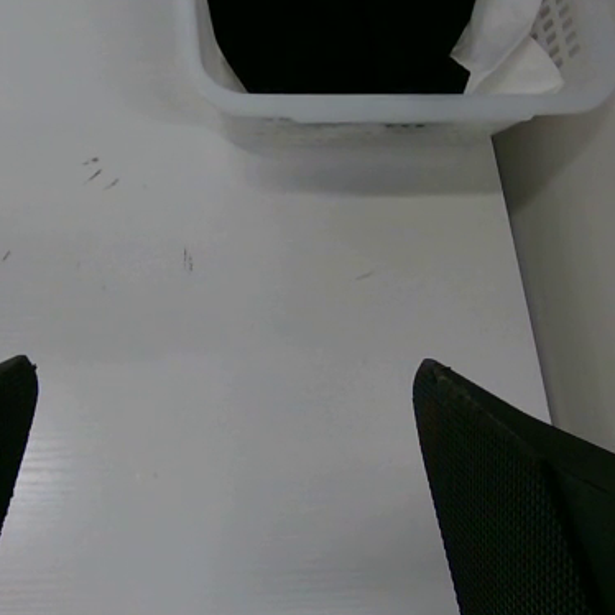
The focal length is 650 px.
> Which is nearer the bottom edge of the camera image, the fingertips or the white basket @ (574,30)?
the fingertips
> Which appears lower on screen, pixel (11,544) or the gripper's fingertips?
pixel (11,544)
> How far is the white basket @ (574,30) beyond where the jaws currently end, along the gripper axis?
about 324 millimeters
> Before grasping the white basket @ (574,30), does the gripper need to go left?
no
